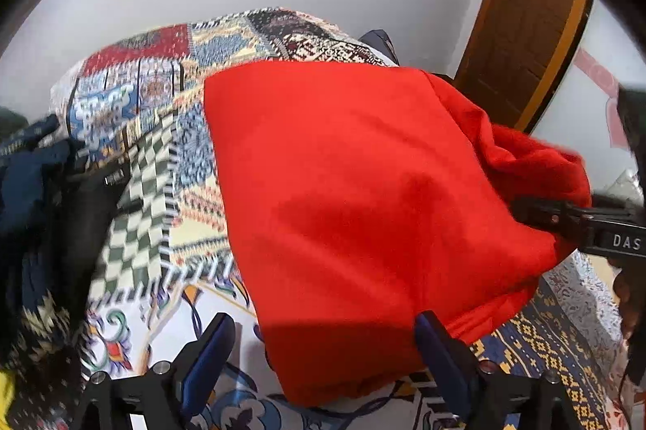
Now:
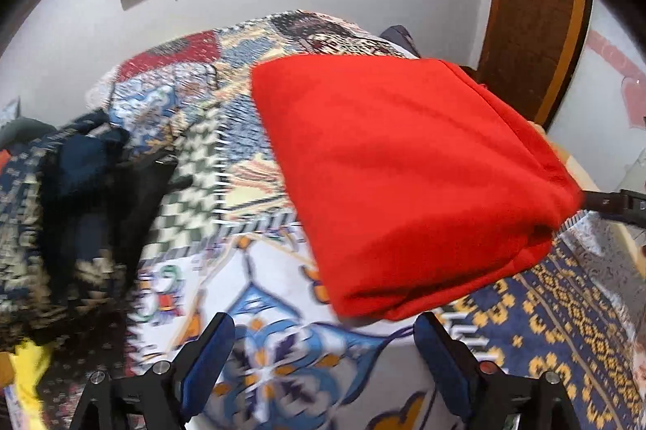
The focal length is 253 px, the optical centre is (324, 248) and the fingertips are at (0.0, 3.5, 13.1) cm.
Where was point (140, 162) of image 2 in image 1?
[90, 177]
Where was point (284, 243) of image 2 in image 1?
[234, 295]
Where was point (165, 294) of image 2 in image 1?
[114, 342]
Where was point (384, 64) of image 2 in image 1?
[360, 74]
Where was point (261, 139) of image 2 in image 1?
[217, 159]
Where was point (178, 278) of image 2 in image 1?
[125, 326]
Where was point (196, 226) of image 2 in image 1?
[143, 265]
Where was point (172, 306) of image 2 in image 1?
[122, 357]
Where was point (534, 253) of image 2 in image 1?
[513, 303]
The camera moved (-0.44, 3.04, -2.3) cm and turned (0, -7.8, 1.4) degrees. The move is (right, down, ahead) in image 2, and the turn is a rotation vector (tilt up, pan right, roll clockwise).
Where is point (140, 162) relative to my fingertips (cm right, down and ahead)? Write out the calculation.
In image 1: (90, 177)
Lens distortion: too large to triangulate
Estimated depth: about 19.2 cm
Right of the camera: about -18.4 cm
Down from the camera: about -8.6 cm
Offset = (right, down, depth) - fingertips = (-18.4, -8.6, 19.2) - (0.0, 3.5, 13.1) = (-18.4, -12.1, 6.1) cm
Between the fingers? no
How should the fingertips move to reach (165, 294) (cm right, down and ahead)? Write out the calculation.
In image 1: (114, 342)
Lens distortion: too large to triangulate
Estimated depth: about 14.3 cm
Right of the camera: about -10.6 cm
Down from the camera: about 3.1 cm
Offset = (right, down, depth) - fingertips = (-10.6, 3.1, 14.3) - (0.0, 3.5, 13.1) = (-10.6, -0.4, 1.2) cm
Between the fingers? no
